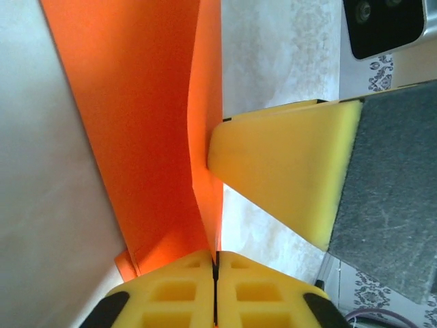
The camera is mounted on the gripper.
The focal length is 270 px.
<question>gripper pushed 0.036 m where it points... still short of the paper located at <143, 116>? (yes/no)</question>
<answer>No</answer>
<question>lateral delta fingertips to the paper located at <143, 116>
No need to be exact.</question>
<answer>0.03 m left</answer>
